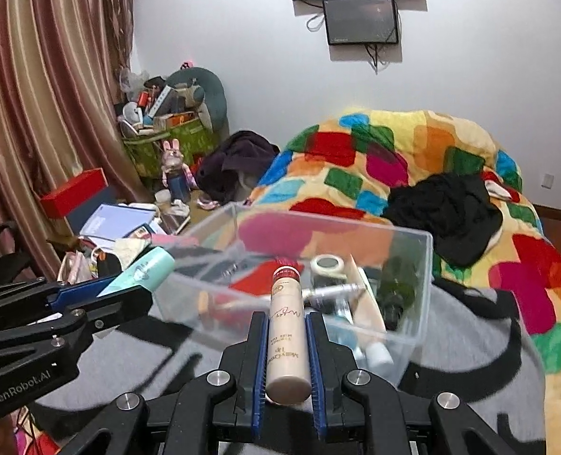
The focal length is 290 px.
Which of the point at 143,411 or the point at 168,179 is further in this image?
the point at 168,179

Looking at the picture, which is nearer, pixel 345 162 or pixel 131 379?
pixel 131 379

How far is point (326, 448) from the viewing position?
6.37 inches

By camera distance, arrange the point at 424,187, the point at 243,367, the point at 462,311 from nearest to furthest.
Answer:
the point at 243,367 < the point at 462,311 < the point at 424,187

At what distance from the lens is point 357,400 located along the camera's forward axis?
0.225ft

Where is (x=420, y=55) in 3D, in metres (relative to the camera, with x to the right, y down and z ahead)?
(0.762, -0.972, 1.283)

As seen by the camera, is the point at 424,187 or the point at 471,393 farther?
the point at 424,187

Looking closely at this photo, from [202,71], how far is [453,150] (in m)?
1.648

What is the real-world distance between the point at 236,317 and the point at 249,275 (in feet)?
0.345

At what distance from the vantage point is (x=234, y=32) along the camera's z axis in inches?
62.17

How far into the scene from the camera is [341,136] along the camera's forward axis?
86.6cm

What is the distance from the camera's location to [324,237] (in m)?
0.343

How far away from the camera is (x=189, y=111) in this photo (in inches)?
70.87

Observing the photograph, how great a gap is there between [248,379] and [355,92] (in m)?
1.766

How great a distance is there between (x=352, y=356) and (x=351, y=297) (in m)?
0.188

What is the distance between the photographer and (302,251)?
368 mm

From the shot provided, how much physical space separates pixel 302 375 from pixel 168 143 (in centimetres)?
134.6

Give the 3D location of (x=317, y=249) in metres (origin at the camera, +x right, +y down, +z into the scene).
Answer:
(0.045, 0.026, 0.356)

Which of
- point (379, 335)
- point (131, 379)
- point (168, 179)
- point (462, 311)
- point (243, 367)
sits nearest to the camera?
point (243, 367)

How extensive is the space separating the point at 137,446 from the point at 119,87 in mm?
2358

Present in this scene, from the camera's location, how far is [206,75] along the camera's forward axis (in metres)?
1.734

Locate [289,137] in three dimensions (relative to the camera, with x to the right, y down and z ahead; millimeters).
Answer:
(61, -599, 1873)

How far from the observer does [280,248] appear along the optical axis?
38.2 cm
